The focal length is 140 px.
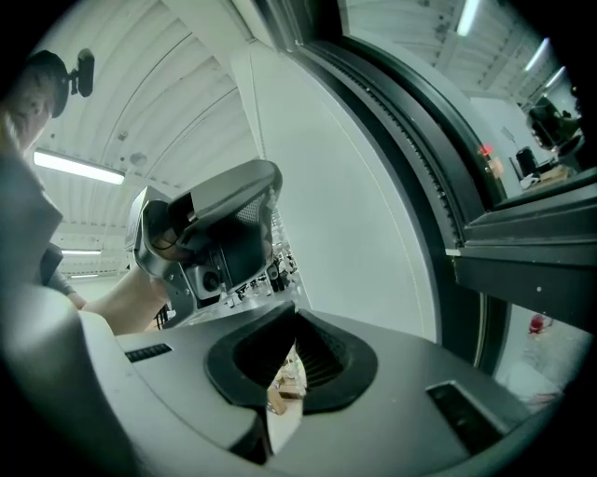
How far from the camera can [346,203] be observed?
262mm

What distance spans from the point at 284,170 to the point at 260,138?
13.4 centimetres

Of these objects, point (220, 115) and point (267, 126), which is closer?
point (267, 126)

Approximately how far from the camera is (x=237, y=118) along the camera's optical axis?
1.238m

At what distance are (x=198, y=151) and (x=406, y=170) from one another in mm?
2128

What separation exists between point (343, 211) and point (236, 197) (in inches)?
8.35

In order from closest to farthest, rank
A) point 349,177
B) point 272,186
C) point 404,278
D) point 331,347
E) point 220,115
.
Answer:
point 331,347, point 272,186, point 404,278, point 349,177, point 220,115

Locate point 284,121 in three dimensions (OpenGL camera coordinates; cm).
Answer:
(-2.8, 30.5, -30.9)

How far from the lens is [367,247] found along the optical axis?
0.244 m

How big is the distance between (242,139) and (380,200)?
1.970 metres

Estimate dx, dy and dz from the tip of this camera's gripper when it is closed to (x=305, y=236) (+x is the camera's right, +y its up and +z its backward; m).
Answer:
(0.027, 0.055, -0.173)

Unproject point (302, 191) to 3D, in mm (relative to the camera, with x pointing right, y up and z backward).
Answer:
(15, 96, -287)

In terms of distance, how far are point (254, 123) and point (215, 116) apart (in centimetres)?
142.4

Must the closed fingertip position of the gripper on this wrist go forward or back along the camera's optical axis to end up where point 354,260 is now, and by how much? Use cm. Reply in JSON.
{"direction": "forward", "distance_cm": 14.3}

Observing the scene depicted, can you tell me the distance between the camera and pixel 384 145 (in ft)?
0.704

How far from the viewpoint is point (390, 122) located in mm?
182

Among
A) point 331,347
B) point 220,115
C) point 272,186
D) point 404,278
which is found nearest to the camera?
point 331,347

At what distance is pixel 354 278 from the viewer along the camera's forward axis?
246mm

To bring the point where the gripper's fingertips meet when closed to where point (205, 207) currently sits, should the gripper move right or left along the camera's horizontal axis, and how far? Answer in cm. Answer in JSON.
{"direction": "left", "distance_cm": 6.2}

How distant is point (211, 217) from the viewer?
0.340ft

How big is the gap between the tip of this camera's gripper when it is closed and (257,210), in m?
0.083

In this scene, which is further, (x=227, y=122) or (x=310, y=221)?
(x=227, y=122)

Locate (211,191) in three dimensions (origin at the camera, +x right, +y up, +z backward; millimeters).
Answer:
(-67, 36, -99)

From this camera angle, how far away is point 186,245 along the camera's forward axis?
10.6cm

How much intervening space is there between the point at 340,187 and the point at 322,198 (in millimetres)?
43

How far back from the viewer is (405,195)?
0.210m

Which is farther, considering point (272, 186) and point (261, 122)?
point (261, 122)
